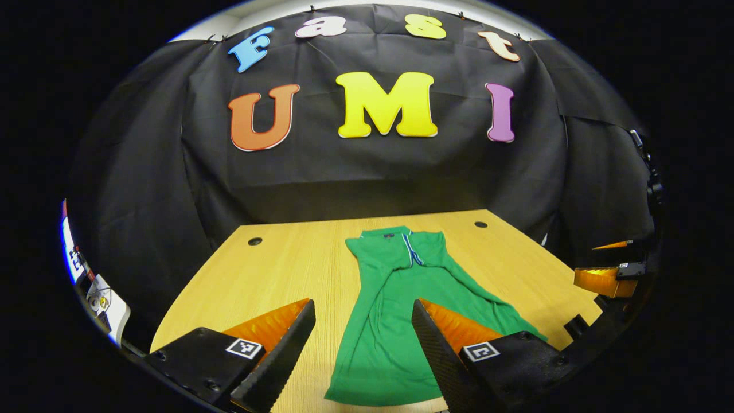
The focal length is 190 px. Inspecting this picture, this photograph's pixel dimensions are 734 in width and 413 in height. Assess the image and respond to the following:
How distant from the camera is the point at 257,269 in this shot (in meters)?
0.43

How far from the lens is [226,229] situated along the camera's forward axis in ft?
2.18

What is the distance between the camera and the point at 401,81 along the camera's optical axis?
0.46 meters

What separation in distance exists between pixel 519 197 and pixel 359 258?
2.536 feet

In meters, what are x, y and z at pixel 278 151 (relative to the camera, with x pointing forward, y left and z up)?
(0.546, 0.293, 0.224)

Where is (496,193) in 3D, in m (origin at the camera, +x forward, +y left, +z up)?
(0.682, -0.599, 0.087)

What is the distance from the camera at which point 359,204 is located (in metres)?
0.68

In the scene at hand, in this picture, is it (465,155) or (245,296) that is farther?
(465,155)

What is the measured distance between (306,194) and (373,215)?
27.1cm

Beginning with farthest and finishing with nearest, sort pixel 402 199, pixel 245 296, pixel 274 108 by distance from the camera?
pixel 402 199
pixel 274 108
pixel 245 296

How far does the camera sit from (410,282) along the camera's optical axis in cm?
40.1

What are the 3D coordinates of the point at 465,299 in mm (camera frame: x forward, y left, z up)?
(322, -226, -228)

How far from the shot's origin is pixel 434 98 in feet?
1.62

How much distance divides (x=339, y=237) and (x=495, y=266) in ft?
1.66

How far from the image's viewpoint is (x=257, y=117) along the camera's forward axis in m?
0.47

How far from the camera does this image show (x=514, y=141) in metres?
0.55

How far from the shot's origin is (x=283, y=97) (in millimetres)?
452

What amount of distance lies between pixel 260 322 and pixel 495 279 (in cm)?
50.5

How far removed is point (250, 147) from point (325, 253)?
1.602 ft

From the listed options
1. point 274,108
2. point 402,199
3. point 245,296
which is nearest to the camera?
point 245,296

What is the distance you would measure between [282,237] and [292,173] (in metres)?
0.26

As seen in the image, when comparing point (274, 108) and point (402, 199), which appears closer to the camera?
point (274, 108)

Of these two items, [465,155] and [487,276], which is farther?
[465,155]
